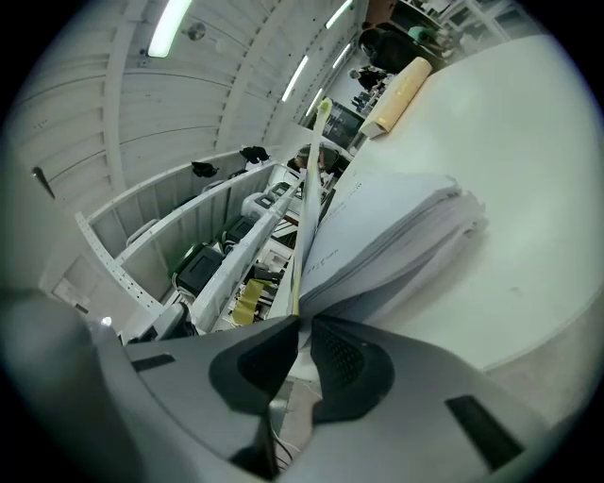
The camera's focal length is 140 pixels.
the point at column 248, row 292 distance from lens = 2.14 metres
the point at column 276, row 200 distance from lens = 1.27 metres
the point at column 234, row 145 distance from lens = 2.52 metres
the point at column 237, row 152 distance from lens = 1.38 metres
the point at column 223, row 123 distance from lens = 1.84 metres
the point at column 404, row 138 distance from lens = 0.16 metres
